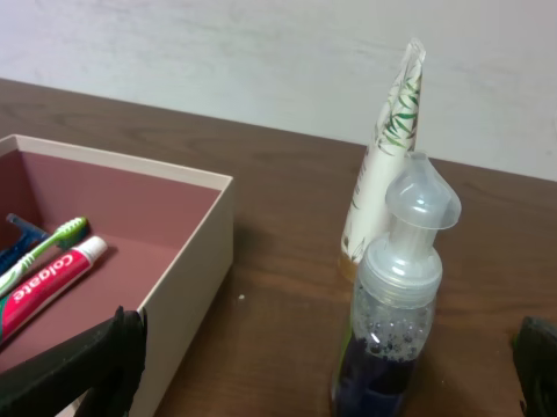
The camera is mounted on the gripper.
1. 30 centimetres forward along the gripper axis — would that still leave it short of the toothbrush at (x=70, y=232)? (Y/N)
N.
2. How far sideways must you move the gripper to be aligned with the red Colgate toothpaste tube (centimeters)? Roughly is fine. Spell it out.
Twenty-two centimetres to the left.
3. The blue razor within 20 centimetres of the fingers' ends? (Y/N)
N.
